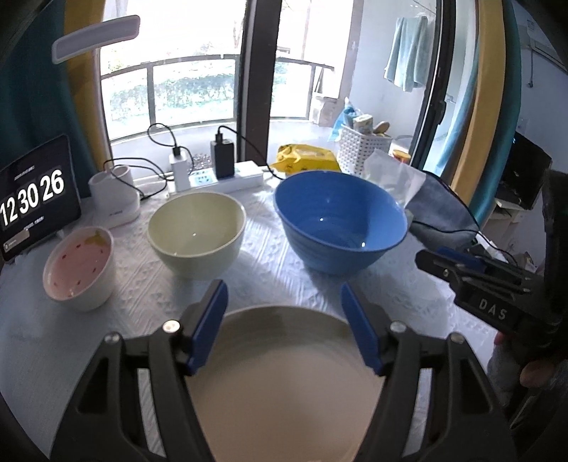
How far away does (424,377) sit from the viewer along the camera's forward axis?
6.23 inches

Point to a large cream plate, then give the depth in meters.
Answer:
[284, 373], 0.164 meters

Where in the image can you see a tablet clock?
(33,195)

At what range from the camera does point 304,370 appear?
0.166 metres

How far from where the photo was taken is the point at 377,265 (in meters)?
0.286

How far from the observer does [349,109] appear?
42.9 cm

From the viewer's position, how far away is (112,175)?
290 mm

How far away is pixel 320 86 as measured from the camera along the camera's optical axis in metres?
1.890

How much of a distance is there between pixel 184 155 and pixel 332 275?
305 millimetres

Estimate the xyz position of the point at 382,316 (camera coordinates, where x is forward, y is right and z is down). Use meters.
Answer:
(0.081, 0.043, 0.037)

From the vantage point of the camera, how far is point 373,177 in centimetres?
34.6

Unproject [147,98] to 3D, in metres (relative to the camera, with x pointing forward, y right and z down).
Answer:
(1.266, -1.088, -1.049)

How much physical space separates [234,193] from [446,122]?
1.482m

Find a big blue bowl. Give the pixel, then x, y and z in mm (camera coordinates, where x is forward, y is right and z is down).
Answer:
(340, 231), at (322, 88, 3)

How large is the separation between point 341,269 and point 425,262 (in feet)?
0.327

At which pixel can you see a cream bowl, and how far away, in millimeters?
(197, 235), 286 millimeters

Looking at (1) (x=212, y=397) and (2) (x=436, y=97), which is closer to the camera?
(1) (x=212, y=397)

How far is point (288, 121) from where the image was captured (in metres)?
1.939

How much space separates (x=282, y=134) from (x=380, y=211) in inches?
72.30

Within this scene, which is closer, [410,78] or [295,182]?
[295,182]

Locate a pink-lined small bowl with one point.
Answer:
(80,267)

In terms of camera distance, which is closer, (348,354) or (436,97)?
(348,354)
